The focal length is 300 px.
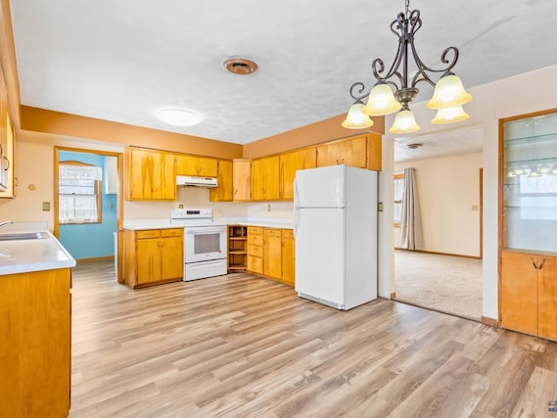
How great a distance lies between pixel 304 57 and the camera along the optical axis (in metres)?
2.46

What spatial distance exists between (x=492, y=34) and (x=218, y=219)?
4.63m

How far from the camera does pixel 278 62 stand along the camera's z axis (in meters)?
2.53

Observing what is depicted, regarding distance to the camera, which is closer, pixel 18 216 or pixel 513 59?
pixel 513 59

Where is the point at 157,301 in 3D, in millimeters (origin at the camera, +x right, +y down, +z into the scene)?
(-1500, 1148, 3651)

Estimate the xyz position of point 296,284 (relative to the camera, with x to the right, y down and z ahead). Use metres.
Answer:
(0.23, 0.99, 3.93)

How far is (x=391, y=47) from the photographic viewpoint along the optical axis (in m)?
2.30

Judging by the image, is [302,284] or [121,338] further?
[302,284]

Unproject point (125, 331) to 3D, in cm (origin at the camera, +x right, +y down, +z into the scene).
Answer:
(-145, 116, 280)

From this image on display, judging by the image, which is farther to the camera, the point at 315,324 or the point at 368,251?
the point at 368,251

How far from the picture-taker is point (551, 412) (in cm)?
176

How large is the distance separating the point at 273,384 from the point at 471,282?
13.2 feet

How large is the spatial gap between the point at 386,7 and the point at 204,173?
154 inches

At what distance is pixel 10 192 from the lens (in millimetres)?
3043

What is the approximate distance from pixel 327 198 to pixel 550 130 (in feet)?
7.05

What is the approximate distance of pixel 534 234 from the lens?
9.47 feet

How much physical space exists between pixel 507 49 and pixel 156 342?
3754 mm

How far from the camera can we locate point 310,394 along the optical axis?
1.91 meters

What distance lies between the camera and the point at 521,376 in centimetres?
212

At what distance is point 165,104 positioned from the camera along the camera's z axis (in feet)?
11.5

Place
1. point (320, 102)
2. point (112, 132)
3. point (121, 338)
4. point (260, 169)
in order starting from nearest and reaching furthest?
1. point (121, 338)
2. point (320, 102)
3. point (112, 132)
4. point (260, 169)

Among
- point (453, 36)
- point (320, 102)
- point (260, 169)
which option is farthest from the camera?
point (260, 169)

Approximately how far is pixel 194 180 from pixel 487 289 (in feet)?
13.9
